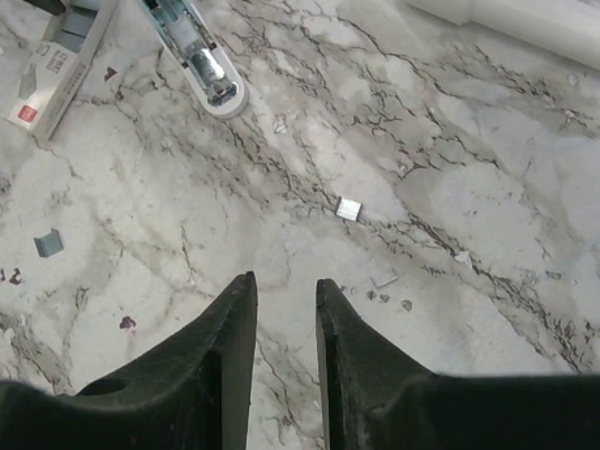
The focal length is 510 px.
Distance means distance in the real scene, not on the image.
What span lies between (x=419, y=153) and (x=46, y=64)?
0.223 m

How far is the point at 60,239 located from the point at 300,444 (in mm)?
182

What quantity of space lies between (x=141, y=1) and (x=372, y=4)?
0.421 feet

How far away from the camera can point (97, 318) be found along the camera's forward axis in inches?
11.55

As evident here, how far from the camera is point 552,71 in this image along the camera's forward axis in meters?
0.266

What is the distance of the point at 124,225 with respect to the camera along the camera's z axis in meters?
0.299

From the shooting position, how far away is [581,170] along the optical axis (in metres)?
0.256

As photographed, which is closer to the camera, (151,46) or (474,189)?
(474,189)

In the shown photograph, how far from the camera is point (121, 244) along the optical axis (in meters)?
0.297

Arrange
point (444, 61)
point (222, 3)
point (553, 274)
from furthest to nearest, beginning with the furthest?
point (222, 3) → point (444, 61) → point (553, 274)

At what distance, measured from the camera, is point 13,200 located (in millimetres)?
316

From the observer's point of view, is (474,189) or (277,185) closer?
(474,189)

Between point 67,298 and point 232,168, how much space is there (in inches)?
4.86

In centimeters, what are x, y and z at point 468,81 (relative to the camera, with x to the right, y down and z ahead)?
(9.1, -7.7, 27.3)

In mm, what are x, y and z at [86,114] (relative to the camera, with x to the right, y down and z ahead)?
(-131, -68, 315)

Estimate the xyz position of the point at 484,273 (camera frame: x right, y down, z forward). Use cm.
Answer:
(9.3, 2.4, 25.8)

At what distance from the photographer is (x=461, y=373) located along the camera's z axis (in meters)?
0.253

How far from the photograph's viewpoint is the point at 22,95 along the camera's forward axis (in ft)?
0.978

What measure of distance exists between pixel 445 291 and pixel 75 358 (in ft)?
0.689

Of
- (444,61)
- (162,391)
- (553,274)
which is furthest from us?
(444,61)

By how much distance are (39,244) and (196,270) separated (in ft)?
0.330

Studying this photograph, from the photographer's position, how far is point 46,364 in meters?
0.295

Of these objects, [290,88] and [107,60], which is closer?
[290,88]
